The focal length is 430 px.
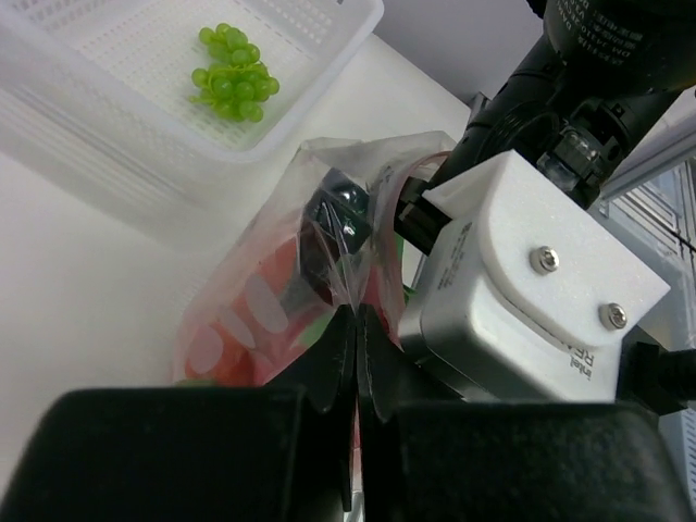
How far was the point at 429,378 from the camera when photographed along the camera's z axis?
86mm

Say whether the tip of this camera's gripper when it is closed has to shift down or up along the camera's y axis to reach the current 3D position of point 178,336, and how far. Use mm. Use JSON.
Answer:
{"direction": "down", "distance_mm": 42}

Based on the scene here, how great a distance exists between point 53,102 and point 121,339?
230 mm

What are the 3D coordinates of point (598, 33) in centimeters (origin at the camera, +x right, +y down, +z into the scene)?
(7.2, -6.7, 12.4)

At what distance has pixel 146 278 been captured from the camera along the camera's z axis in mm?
357

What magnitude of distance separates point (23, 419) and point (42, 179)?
190 mm

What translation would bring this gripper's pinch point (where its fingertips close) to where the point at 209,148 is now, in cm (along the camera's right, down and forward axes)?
(-10.9, -10.4, 16.8)

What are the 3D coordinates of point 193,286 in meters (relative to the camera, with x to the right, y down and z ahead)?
(-0.141, 0.022, 0.373)

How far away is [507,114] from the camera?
0.147m

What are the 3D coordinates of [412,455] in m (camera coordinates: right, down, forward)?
(0.004, 0.014, 0.031)

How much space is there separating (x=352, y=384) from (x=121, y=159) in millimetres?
392

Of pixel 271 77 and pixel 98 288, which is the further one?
pixel 271 77

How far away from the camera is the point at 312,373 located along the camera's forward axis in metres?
0.087

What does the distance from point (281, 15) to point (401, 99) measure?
19.8 centimetres

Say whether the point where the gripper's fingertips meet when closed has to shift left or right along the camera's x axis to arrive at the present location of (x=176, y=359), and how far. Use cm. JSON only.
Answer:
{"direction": "left", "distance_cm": 14.4}

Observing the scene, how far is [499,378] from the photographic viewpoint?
83 millimetres

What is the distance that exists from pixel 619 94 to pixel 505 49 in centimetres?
60.3

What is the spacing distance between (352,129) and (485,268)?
0.495m

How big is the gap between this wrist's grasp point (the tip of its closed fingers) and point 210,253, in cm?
27.8

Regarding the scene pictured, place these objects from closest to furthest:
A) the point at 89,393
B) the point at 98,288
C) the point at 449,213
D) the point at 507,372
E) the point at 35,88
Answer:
the point at 89,393 → the point at 507,372 → the point at 449,213 → the point at 98,288 → the point at 35,88

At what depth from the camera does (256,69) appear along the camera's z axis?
44.5cm

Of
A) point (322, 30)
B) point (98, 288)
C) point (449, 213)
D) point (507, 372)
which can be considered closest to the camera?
point (507, 372)

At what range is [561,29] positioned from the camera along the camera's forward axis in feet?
0.446

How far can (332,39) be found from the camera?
21.37 inches

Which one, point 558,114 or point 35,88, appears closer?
point 558,114

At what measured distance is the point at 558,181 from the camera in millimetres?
144

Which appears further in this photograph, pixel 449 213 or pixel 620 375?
pixel 449 213
